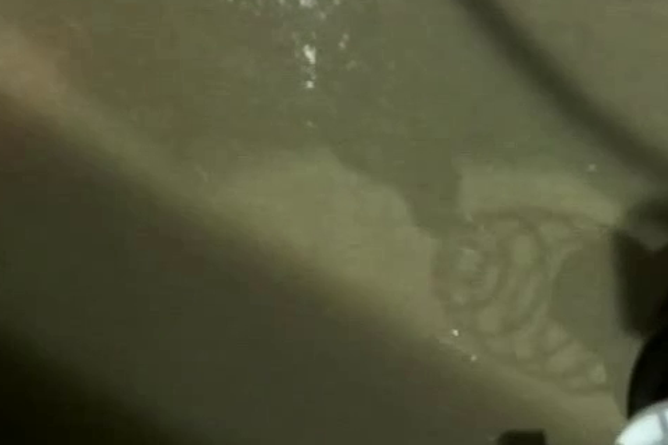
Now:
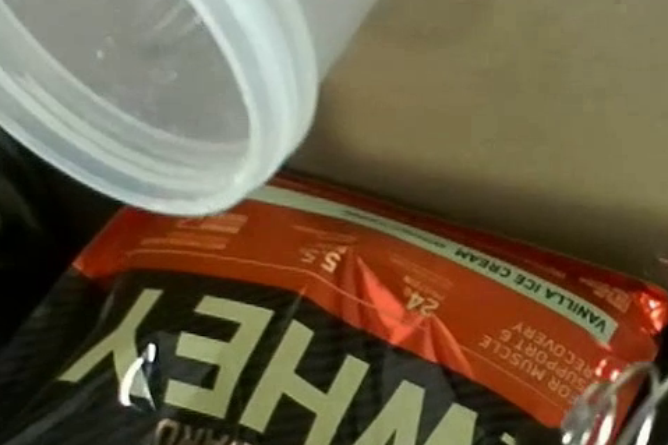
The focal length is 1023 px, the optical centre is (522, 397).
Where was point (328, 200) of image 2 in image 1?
out of view
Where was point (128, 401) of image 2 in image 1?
out of view
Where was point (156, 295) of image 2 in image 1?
out of view
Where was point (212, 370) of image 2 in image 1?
out of view
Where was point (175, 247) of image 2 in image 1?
out of view
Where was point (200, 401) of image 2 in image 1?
out of view
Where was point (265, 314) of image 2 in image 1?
out of view
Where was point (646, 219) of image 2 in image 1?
out of view
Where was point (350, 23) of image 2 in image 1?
out of view
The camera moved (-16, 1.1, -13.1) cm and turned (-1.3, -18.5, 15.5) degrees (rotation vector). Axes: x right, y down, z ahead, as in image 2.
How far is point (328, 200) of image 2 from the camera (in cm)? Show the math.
In image 1: out of view, so can't triangulate
Depth by eye ≈ 49.9 cm
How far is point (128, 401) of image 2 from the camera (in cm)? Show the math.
In image 1: out of view, so can't triangulate
Depth by eye ≈ 43.6 cm
